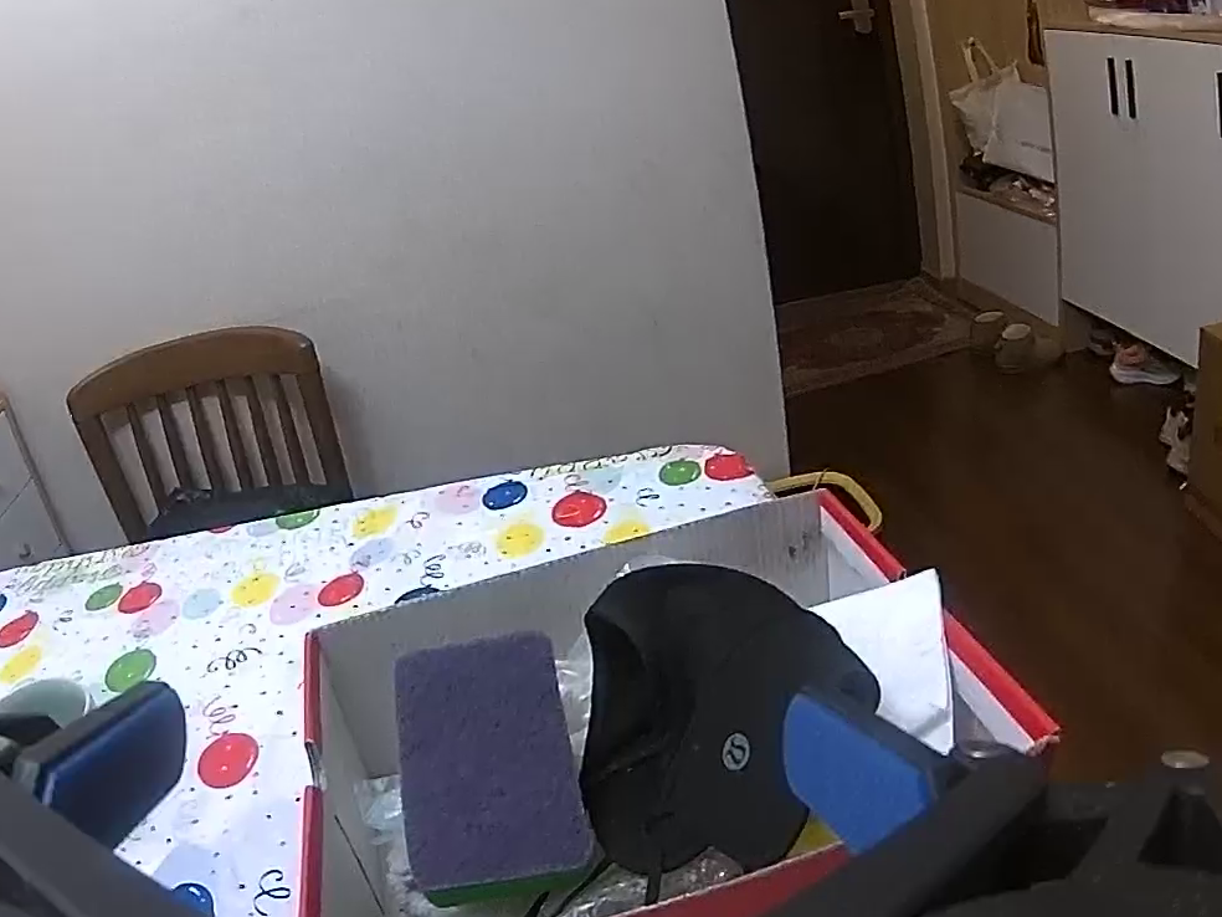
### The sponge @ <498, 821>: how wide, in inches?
2.6 inches

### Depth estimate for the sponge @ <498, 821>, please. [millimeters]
331 millimeters

